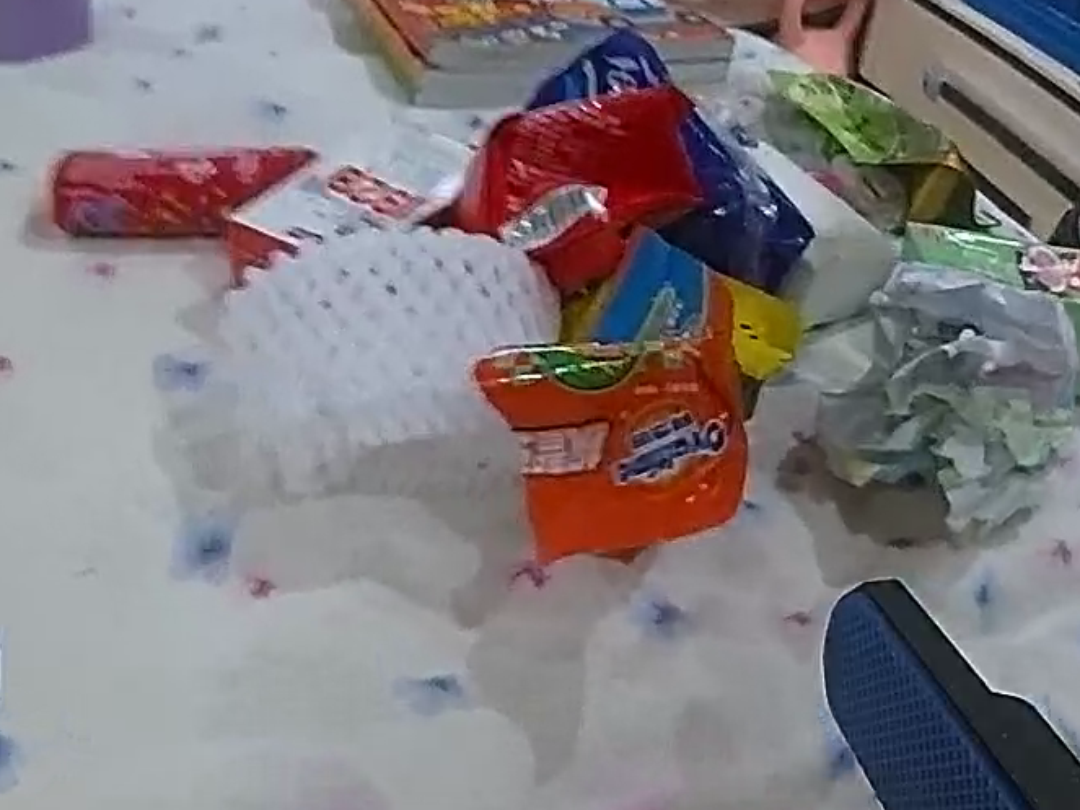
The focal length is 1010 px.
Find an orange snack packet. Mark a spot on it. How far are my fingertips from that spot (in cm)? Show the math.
Where the fingertips would meet: at (399, 565), depth ≈ 13.1 cm
Orange snack packet: at (636, 442), depth ≈ 20.6 cm
Ahead = object depth - fingertip depth = 20.6 - 13.1 = 7.5 cm
Right of the fingertips ≈ 4.9 cm
Down from the fingertips ≈ -0.6 cm
Total distance = √(ahead² + right² + down²) = √(7.5² + 4.9² + (-0.6)²) = 9.0 cm
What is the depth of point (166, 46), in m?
0.459
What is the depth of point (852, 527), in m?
0.240
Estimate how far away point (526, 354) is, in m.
0.215
